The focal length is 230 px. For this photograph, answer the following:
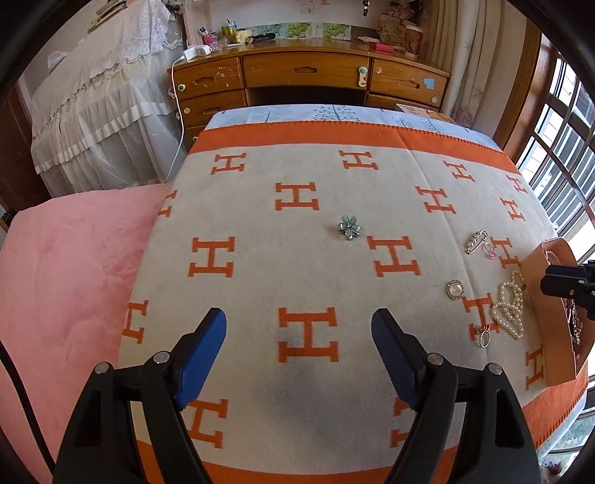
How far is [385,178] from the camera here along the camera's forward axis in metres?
0.262

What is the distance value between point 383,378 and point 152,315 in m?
0.209

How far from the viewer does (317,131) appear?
0.323 meters

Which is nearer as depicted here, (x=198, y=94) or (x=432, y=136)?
(x=432, y=136)

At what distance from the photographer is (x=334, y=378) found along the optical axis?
0.152 m

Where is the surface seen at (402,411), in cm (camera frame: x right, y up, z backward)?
(8.3, -12.4, -13.2)

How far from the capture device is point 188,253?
0.699 ft

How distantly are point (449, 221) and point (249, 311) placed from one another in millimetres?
239

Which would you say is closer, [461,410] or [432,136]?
[461,410]

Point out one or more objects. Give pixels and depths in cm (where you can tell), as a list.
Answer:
- blue flower brooch [350,227]: 21.5 cm
- pink cushion [67,268]
- wooden dresser [309,75]: 69.2 cm

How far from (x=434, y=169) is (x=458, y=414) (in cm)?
31.1

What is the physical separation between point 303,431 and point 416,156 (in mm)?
366

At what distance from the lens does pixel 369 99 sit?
0.747m

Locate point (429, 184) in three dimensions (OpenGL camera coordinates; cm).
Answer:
(17.8, 9.1, -25.7)

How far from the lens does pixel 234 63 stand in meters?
0.647

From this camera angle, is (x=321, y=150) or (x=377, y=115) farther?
(x=377, y=115)

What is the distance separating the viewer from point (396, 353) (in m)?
0.082

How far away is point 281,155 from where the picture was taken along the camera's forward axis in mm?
290
